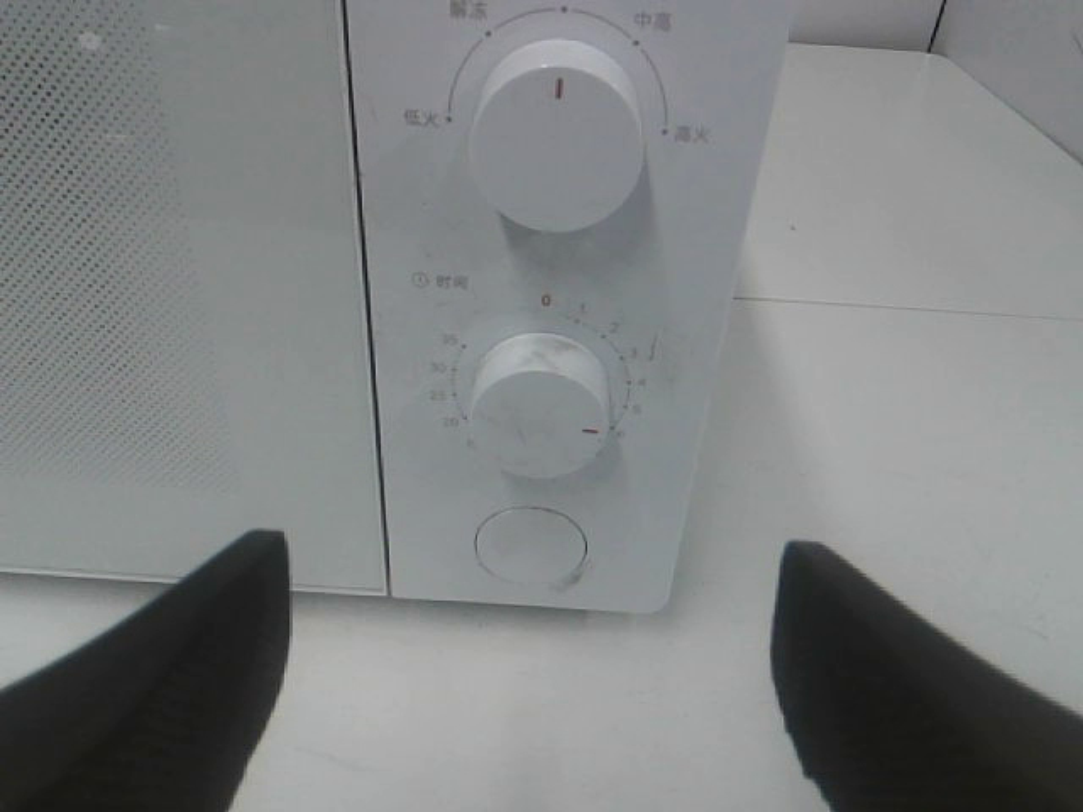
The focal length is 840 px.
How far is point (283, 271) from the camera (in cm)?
21.4
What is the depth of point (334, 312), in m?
0.22
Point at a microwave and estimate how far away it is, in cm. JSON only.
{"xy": [366, 274], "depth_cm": 21.4}
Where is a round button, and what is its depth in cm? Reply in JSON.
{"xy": [559, 127], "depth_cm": 17.3}
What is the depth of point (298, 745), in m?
0.25
